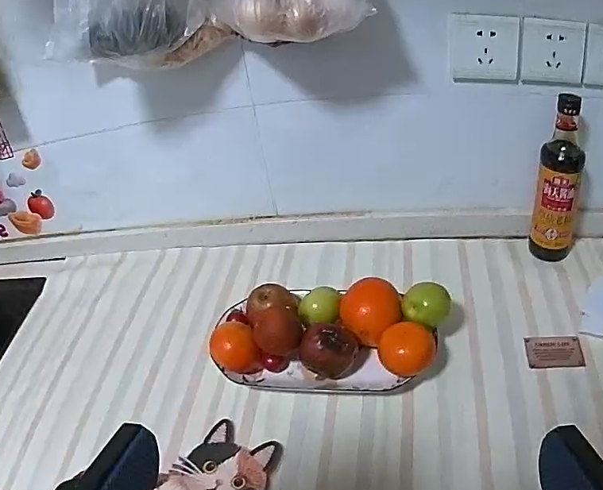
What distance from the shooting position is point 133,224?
82.4 cm

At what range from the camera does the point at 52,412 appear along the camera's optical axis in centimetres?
58.3

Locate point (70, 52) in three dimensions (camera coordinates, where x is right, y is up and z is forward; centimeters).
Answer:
(-26.8, 22.4, 49.1)

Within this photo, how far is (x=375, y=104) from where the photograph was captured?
0.636 meters

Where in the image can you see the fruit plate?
(327, 382)

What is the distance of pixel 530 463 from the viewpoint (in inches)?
16.85

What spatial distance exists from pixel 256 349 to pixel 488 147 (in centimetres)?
41.6

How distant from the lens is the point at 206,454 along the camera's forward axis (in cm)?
50.7

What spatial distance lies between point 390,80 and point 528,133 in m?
0.207

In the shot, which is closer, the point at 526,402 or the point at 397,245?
the point at 526,402

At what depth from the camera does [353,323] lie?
55.2cm

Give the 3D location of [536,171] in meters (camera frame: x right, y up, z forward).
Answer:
(0.339, 0.113, 0.654)

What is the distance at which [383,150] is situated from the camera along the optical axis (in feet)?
2.227

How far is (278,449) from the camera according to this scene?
49.8cm

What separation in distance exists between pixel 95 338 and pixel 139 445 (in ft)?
2.128

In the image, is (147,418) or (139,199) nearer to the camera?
(147,418)

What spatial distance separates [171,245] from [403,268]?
1.293ft

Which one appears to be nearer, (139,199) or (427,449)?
(427,449)
